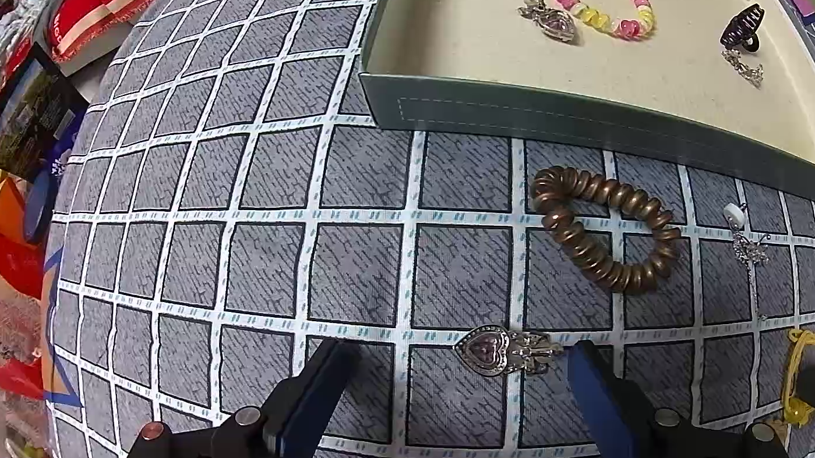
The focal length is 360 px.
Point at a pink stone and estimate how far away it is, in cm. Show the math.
Location: (506, 351)
Endpoints: (506, 329), (506, 374)
Size in the image = 374 - 329 = 45 px
True size ≈ 1.6 cm
Distance from the camera = focal length · true size / size in the image = 360 · 1.6 / 45 = 12.8 cm
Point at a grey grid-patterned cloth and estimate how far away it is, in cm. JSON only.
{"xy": [349, 271], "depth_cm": 12.5}
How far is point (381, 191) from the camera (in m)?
0.133
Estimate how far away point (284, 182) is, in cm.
13.4
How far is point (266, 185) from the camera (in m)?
0.134
